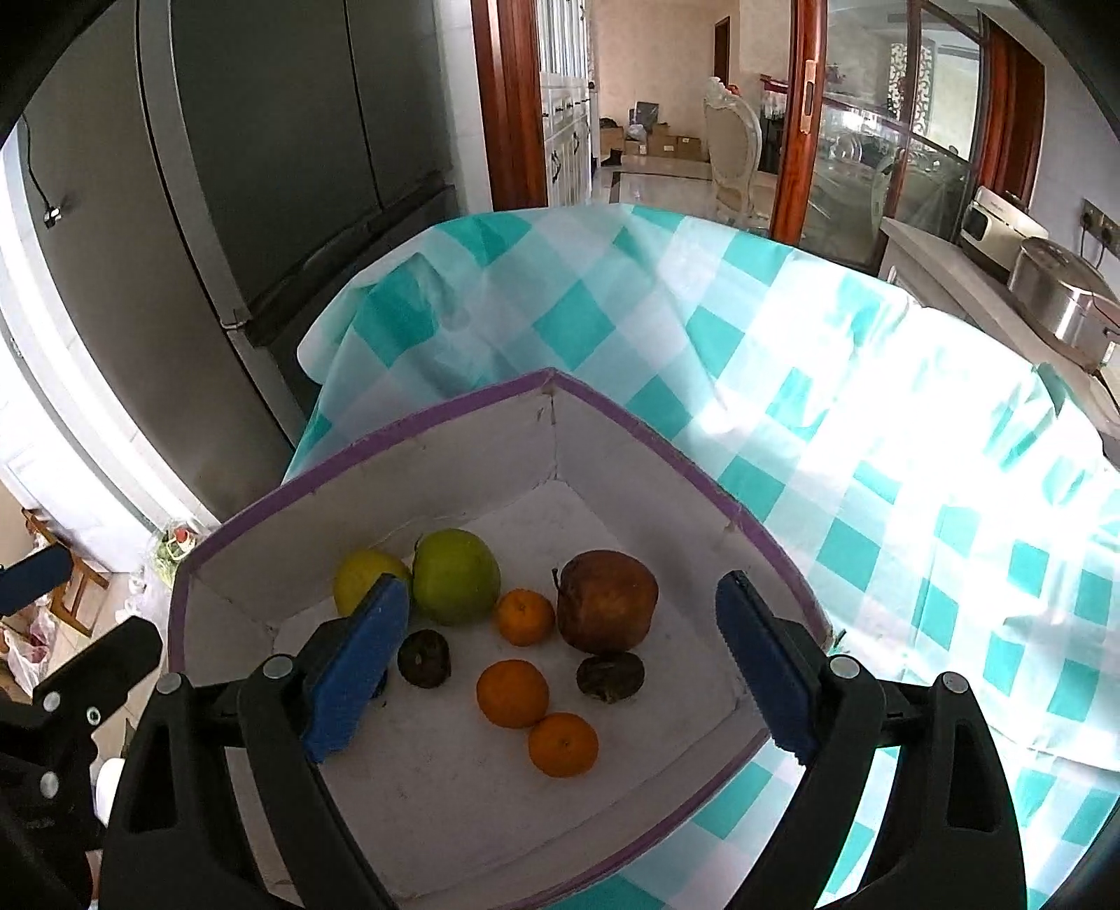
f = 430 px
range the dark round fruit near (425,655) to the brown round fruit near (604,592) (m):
0.121
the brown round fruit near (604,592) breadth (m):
0.060
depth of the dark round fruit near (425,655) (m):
0.247
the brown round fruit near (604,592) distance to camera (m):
0.241
